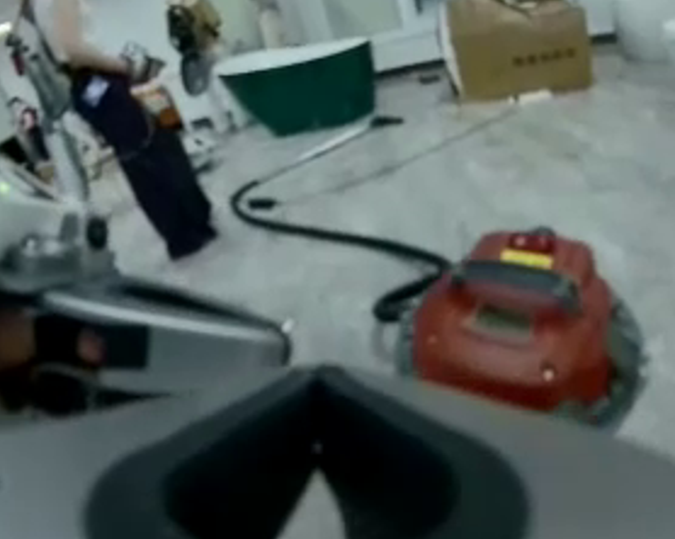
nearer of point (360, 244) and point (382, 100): Point (360, 244).
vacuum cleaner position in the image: (523, 321)
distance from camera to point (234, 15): 3.35 metres.
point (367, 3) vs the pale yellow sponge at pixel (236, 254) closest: Not visible.
